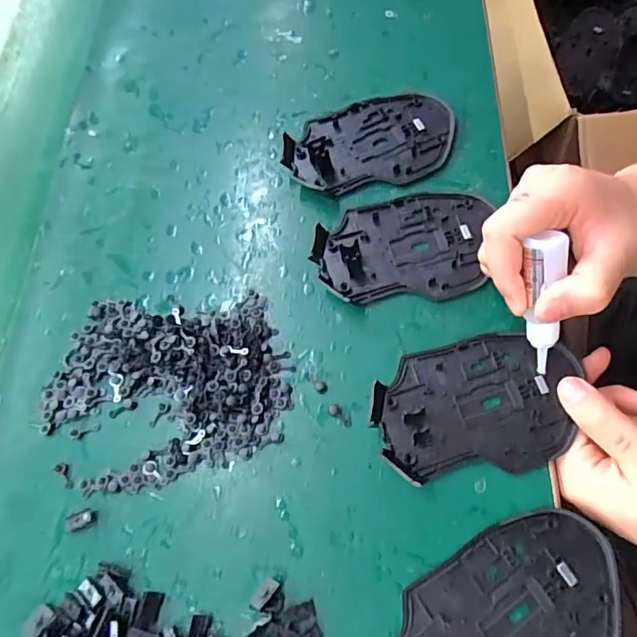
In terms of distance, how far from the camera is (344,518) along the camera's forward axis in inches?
10.22

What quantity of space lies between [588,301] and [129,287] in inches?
10.18

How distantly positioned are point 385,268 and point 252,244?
8.4 cm

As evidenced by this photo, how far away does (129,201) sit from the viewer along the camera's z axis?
0.357 m

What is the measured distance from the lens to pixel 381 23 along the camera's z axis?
15.38 inches

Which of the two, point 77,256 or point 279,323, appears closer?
point 279,323

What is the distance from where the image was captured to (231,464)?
0.277m

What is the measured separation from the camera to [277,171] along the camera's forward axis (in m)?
0.348

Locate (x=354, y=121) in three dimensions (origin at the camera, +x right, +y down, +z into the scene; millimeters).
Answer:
(27, -135, 352)

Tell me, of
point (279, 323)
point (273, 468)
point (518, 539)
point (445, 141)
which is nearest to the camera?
point (518, 539)

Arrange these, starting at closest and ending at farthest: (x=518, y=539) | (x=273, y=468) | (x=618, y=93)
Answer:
(x=518, y=539) → (x=273, y=468) → (x=618, y=93)

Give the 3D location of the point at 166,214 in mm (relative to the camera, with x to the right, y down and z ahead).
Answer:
(-91, -66, 348)

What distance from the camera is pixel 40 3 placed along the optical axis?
1.526 ft

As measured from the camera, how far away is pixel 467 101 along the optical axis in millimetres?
355

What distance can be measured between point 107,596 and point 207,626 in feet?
0.158

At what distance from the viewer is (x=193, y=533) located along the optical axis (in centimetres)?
26.9

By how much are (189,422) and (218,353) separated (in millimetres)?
38

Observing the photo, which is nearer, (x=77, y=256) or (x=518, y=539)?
(x=518, y=539)

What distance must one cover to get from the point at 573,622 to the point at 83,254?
13.29 inches

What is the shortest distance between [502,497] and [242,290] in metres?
0.187

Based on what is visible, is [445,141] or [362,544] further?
[445,141]

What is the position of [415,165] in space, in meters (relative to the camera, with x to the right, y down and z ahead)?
(0.066, -0.101, 0.331)

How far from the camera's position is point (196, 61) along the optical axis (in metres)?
0.395
